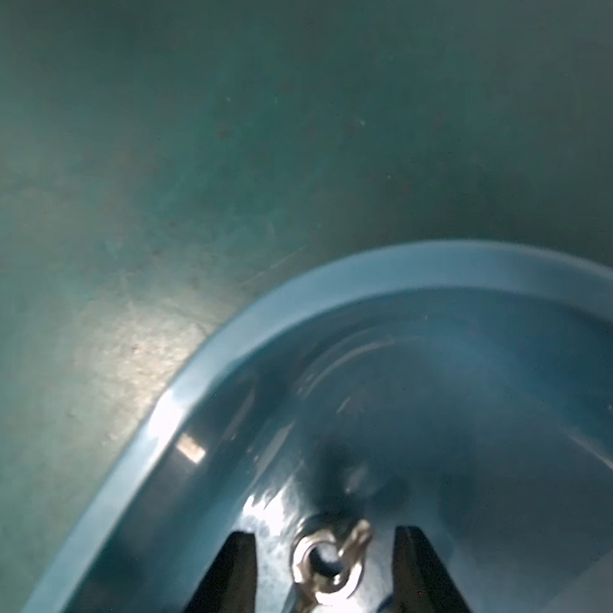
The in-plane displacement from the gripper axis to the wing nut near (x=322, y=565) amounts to 0.1 inches to the right and 1.1 inches down.
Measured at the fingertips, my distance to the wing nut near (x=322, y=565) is 1.4 inches.
